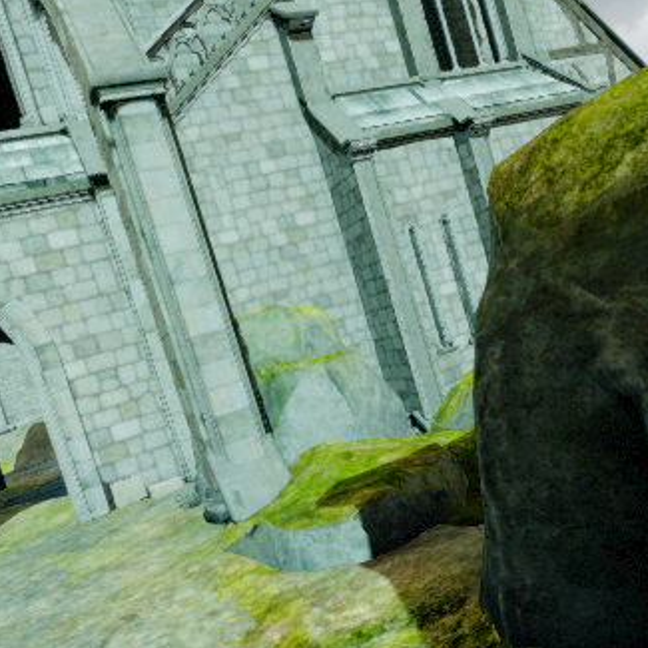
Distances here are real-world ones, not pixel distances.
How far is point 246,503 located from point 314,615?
329cm

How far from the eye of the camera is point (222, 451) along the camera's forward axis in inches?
326

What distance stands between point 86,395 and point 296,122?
7850 mm

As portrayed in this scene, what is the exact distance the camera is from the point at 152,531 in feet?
29.4

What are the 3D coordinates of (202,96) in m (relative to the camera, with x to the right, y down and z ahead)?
(-2.66, -4.97, 14.50)

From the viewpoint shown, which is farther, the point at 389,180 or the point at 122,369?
the point at 389,180

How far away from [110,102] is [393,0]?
10482mm

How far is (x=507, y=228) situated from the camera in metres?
3.95

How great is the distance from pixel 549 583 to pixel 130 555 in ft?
20.1

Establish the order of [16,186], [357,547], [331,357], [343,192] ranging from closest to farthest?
[357,547] → [331,357] → [16,186] → [343,192]

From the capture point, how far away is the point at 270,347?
33.8 feet

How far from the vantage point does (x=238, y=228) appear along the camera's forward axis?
569 inches

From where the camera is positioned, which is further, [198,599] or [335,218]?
[335,218]

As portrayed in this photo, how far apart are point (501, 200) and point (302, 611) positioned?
135 inches

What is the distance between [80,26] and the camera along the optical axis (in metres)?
8.90

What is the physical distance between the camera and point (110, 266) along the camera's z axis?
476 inches

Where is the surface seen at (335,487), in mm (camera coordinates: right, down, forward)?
(128, 1677, 6419)

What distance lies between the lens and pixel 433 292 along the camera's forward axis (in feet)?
48.8

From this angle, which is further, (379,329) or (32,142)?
(379,329)

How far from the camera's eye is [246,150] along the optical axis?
579 inches

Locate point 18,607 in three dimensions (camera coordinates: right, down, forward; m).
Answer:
(-3.51, 3.28, 7.30)

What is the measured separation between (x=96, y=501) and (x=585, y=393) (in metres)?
10.2

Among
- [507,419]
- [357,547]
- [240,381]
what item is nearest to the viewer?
[507,419]
